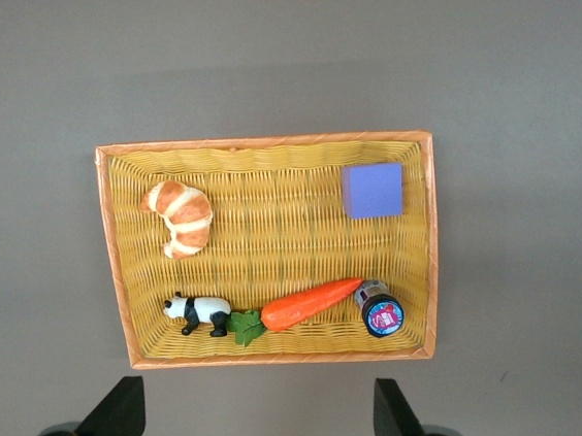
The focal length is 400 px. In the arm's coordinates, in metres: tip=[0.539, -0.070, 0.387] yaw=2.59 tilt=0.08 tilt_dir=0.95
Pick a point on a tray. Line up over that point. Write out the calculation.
Tray: at (284, 237)
Going straight down, the gripper lands at: (278, 251)
Error right in the picture: about 0.008 m
Error up in the picture: about 0.019 m
Picture right, in the arm's axes = (cos(yaw), sin(yaw)) = (cos(2.59), sin(2.59)) = (-0.852, 0.524)
Picture up, in the arm's axes = (-sin(yaw), cos(yaw)) = (-0.524, -0.852)
Move = error right * picture right + error up * picture up = 0.008 * (-0.852, 0.524) + 0.019 * (-0.524, -0.852) = (-0.017, -0.012) m
New position = tip + move = (0.539, -0.070) + (-0.017, -0.012) = (0.522, -0.082) m
Length of the move = sqrt((-0.017)^2 + (-0.012)^2) = 0.021 m
Lined up to begin with (within 0.02 m)? 0.021 >= 0.02, so no
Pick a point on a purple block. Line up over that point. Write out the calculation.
Purple block: at (370, 186)
Going straight down, the gripper lands at: (278, 251)
Error right in the picture: about 0.111 m
Error up in the picture: about 0.086 m
Picture right, in the arm's axes = (cos(yaw), sin(yaw)) = (cos(2.59), sin(2.59)) = (-0.852, 0.524)
Picture up, in the arm's axes = (-sin(yaw), cos(yaw)) = (-0.524, -0.852)
Move = error right * picture right + error up * picture up = 0.111 * (-0.852, 0.524) + 0.086 * (-0.524, -0.852) = (-0.140, -0.015) m
New position = tip + move = (0.539, -0.070) + (-0.140, -0.015) = (0.399, -0.085) m
Length of the move = sqrt((-0.140)^2 + (-0.015)^2) = 0.141 m
Lined up to begin with (within 0.02 m)? 0.141 >= 0.02, so no
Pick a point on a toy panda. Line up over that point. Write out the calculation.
Toy panda: at (196, 309)
Going straight down, the gripper lands at: (278, 251)
Error right in the picture: about -0.109 m
Error up in the picture: about -0.072 m
Picture right, in the arm's axes = (cos(yaw), sin(yaw)) = (cos(2.59), sin(2.59)) = (-0.852, 0.524)
Picture up, in the arm's axes = (-sin(yaw), cos(yaw)) = (-0.524, -0.852)
Move = error right * picture right + error up * picture up = -0.109 * (-0.852, 0.524) + (-0.072) * (-0.524, -0.852) = (0.131, 0.004) m
New position = tip + move = (0.539, -0.070) + (0.131, 0.004) = (0.670, -0.066) m
Length of the move = sqrt(0.131^2 + 0.004^2) = 0.131 m
Lined up to begin with (within 0.02 m)? 0.131 >= 0.02, so no
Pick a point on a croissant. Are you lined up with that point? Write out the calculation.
Croissant: at (183, 206)
Going straight down, the gripper lands at: (278, 251)
Error right in the picture: about -0.114 m
Error up in the picture: about 0.065 m
Picture right, in the arm's axes = (cos(yaw), sin(yaw)) = (cos(2.59), sin(2.59)) = (-0.852, 0.524)
Picture up, in the arm's axes = (-sin(yaw), cos(yaw)) = (-0.524, -0.852)
Move = error right * picture right + error up * picture up = -0.114 * (-0.852, 0.524) + 0.065 * (-0.524, -0.852) = (0.063, -0.115) m
New position = tip + move = (0.539, -0.070) + (0.063, -0.115) = (0.602, -0.185) m
Length of the move = sqrt(0.063^2 + (-0.115)^2) = 0.131 m
Lined up (within 0.02 m)? 0.131 >= 0.02, so no
